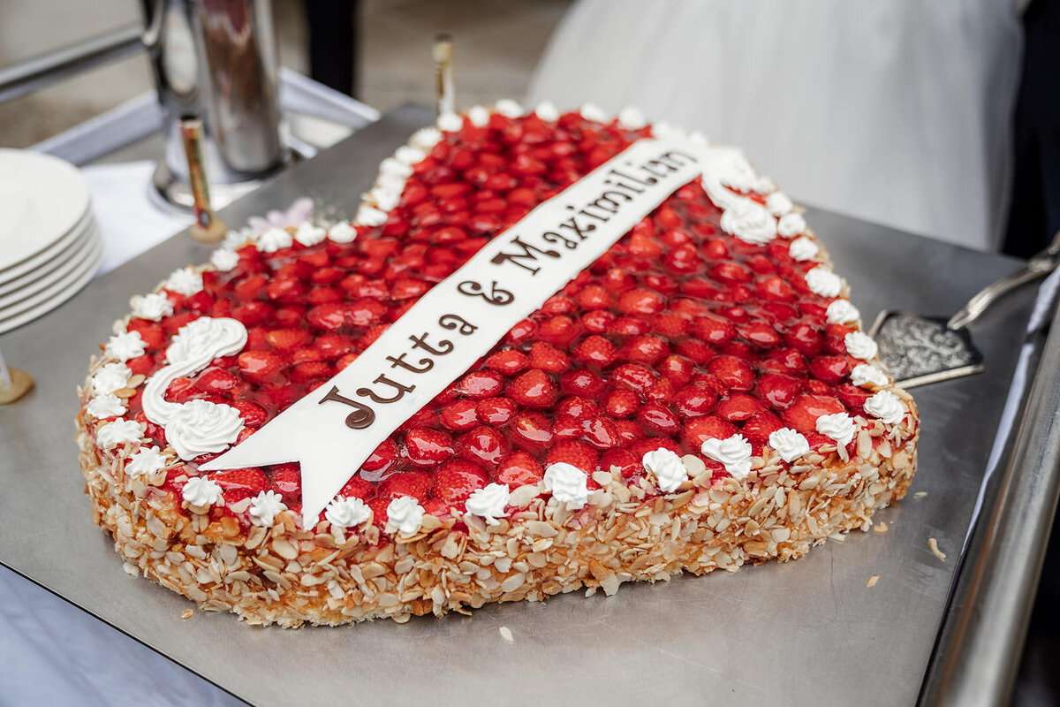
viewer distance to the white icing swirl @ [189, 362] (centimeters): 69
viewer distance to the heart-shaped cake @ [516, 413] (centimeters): 66
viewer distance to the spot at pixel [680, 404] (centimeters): 67
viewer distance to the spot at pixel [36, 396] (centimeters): 75
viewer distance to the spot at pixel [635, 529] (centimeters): 63
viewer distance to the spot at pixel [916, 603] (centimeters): 65
